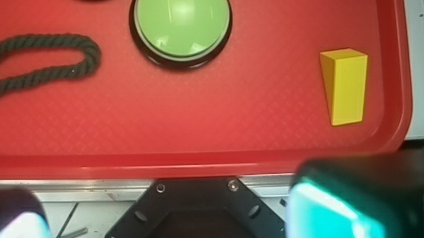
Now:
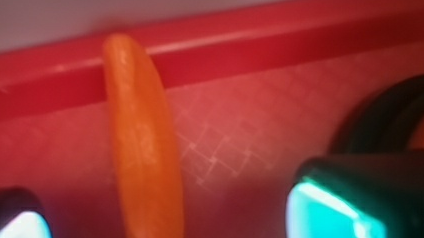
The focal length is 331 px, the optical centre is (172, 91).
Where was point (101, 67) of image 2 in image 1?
out of view
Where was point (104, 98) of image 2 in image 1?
out of view
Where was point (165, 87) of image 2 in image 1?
out of view
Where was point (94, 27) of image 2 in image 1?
out of view
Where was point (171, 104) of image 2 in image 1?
out of view
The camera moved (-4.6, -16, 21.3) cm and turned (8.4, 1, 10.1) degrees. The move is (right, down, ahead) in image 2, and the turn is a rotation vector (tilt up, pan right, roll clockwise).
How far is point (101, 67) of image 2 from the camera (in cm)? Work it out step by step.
In image 1: out of view, so can't triangulate
Estimated depth ≈ 10.2 cm
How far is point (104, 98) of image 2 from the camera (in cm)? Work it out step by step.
In image 1: out of view, so can't triangulate
Estimated depth ≈ 11.1 cm
